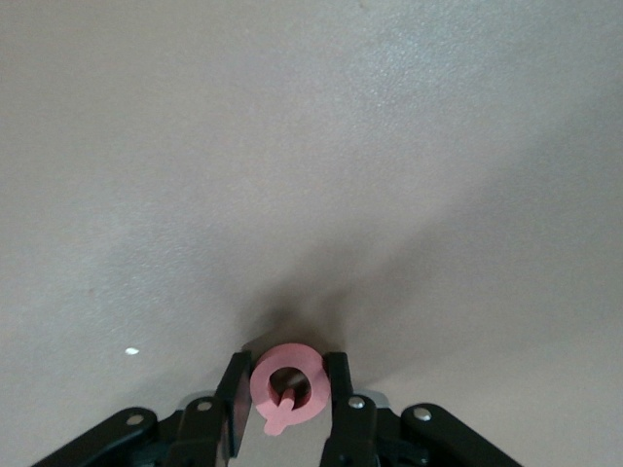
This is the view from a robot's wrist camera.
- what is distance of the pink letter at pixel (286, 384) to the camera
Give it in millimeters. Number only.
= 160
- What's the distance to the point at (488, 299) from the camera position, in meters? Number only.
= 0.152
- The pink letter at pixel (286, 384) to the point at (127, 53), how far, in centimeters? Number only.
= 14.7
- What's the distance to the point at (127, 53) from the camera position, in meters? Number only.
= 0.144
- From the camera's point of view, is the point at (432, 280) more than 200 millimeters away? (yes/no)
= no
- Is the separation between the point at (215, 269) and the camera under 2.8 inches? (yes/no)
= no
